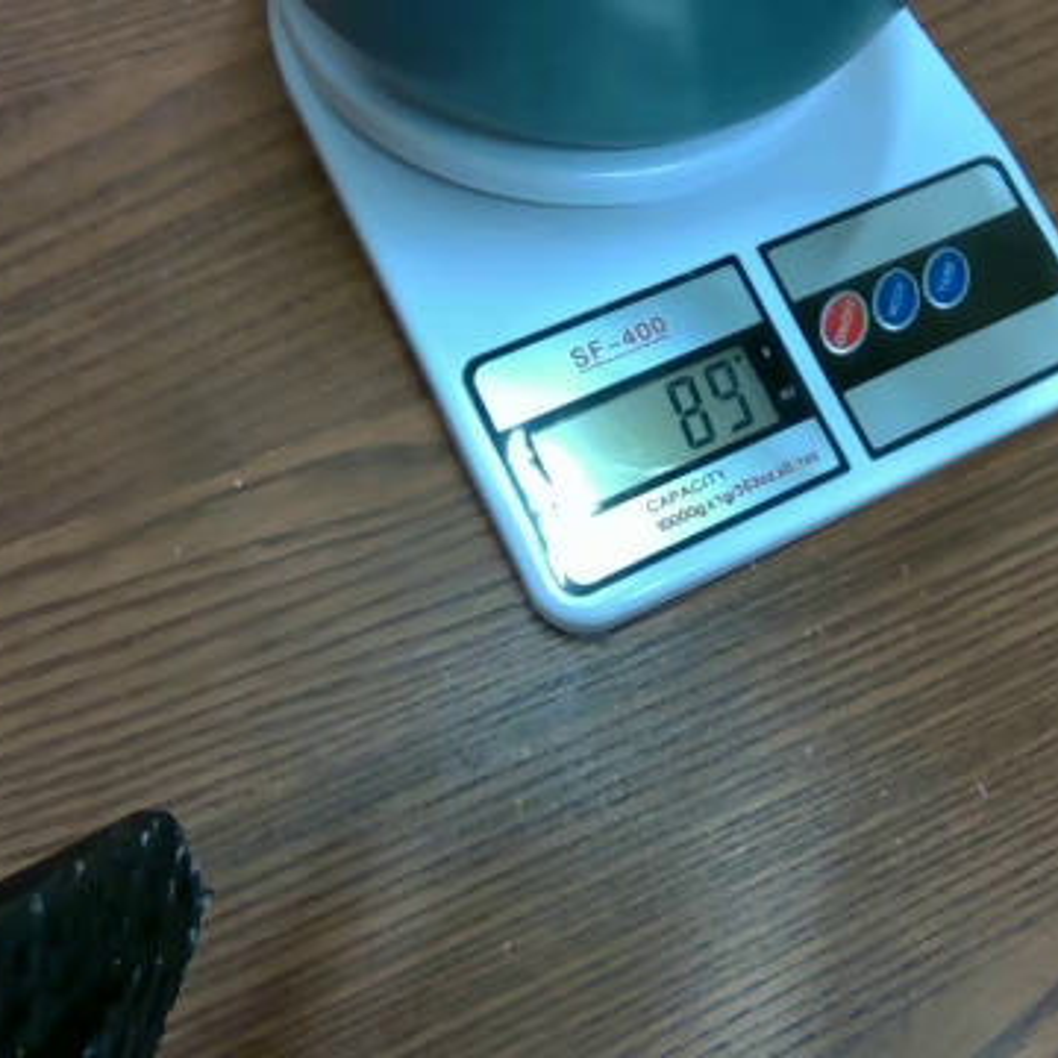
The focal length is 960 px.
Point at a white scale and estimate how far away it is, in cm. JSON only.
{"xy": [736, 321], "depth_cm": 21.2}
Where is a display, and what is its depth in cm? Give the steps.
Position in the image: (697, 409)
Opposite edges: (548, 476), (760, 382)
Size in the image = √((760 − 548)² + (476 − 382)²) = 232 px
Physical size ≈ 5.1 cm
Distance from the camera = focal length × physical size ÷ size in the image = 960 × 5.1 ÷ 232 = 21.1 cm
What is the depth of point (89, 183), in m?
0.23
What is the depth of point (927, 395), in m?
0.21
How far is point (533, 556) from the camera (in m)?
0.19
